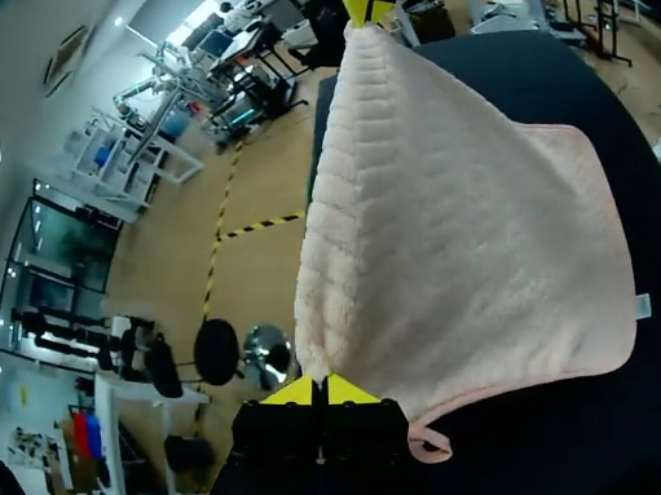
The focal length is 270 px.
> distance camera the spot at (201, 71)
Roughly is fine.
Approximately 1.8 m
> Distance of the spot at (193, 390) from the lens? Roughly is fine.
Approximately 1.3 m
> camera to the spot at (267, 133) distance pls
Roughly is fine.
Approximately 2.0 m
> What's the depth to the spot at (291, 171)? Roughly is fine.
Approximately 1.7 m
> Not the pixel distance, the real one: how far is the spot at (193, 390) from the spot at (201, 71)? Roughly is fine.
Approximately 2.5 m
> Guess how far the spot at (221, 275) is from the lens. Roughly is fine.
Approximately 1.6 m
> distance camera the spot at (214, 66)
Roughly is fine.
Approximately 1.5 m
